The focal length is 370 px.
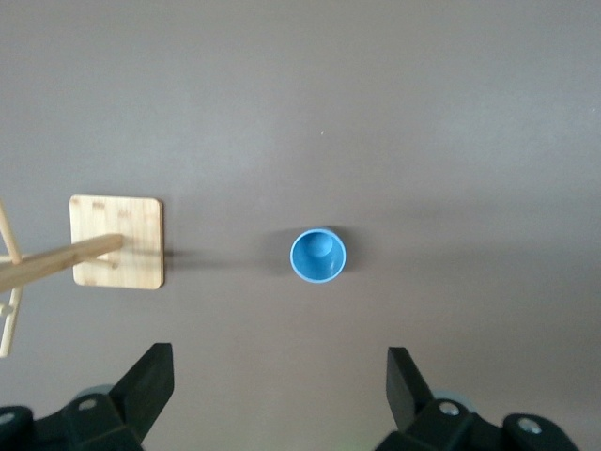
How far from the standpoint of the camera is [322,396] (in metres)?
0.669

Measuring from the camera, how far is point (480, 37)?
1.865 feet

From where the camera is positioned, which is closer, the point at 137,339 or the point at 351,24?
the point at 351,24

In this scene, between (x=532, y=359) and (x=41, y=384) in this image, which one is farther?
(x=41, y=384)

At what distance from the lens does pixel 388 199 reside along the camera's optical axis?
0.612 m

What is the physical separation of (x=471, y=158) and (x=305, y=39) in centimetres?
33.2

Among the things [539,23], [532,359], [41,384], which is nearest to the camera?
[539,23]

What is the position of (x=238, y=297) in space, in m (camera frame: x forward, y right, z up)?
(0.649, -0.116, -0.121)

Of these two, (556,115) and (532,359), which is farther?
(532,359)

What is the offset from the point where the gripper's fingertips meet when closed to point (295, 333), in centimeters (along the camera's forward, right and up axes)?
(48.9, -0.4, -12.4)

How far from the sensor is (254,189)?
0.619 metres

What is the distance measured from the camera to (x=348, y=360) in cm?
65.7

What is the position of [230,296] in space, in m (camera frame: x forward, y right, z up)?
(0.649, -0.130, -0.119)

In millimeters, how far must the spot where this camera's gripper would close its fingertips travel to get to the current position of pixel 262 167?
482

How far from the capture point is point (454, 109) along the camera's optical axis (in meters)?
0.586

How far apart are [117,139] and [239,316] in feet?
1.219

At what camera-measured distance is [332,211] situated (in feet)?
2.030

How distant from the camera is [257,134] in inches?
23.85

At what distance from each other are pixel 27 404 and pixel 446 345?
2.626ft

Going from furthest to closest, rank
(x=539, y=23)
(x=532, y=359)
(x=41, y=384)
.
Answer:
(x=41, y=384), (x=532, y=359), (x=539, y=23)

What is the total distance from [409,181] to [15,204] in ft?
2.267

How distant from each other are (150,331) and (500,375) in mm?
638

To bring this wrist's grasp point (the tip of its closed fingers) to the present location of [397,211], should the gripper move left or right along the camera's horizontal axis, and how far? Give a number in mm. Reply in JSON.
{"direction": "right", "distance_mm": 169}

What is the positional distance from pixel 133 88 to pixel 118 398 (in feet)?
2.004

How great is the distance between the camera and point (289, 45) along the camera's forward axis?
0.583m

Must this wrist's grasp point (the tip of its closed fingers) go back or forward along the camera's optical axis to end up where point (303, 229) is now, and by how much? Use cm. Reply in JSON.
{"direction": "forward", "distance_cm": 46.1}

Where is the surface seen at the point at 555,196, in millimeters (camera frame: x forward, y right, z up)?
(599, 419, 54)
